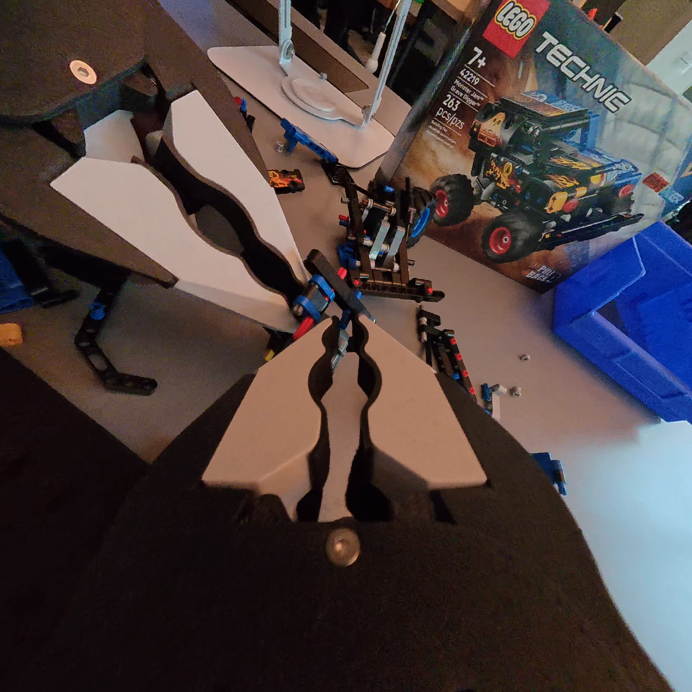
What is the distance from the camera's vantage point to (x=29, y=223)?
8.2 cm

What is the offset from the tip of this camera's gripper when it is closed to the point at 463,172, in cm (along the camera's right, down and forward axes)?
(11.5, -15.6, 13.3)

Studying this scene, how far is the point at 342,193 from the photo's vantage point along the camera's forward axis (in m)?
0.32

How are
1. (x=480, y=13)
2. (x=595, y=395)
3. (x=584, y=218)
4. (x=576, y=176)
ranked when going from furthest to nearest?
(x=595, y=395) > (x=584, y=218) > (x=576, y=176) > (x=480, y=13)

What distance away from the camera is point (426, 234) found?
1.139 feet

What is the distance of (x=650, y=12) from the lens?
13.813ft

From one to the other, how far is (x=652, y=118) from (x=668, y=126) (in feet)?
0.06

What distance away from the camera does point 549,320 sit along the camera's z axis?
37.0 cm

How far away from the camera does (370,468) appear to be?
0.07m

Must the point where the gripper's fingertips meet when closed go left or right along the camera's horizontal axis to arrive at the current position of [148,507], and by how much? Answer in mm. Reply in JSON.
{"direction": "left", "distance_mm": 40}

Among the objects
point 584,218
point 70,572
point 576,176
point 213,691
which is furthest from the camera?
point 584,218

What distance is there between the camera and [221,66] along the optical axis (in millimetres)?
339

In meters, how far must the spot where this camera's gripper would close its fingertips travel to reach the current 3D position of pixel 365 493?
0.11

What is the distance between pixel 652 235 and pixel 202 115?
0.63 metres

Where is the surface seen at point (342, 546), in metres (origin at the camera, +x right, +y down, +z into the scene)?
(-0.001, 0.036, 0.052)

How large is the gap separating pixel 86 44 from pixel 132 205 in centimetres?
4.5

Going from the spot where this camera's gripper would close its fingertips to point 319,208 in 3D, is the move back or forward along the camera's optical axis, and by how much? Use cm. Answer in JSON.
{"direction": "forward", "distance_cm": 14.1}

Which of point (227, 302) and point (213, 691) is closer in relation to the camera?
point (213, 691)

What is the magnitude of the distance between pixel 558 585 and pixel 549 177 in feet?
1.12

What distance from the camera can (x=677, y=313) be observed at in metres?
0.45

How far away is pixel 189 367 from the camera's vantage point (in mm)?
172

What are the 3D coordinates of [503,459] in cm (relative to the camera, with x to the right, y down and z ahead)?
(3.7, 2.7, 6.9)

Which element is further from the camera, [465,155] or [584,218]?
[584,218]

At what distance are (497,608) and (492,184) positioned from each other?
0.34 meters

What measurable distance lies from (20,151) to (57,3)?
44mm

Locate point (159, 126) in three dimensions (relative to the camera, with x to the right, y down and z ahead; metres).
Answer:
(-0.073, -0.086, 0.114)

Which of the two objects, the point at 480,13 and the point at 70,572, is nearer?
the point at 70,572
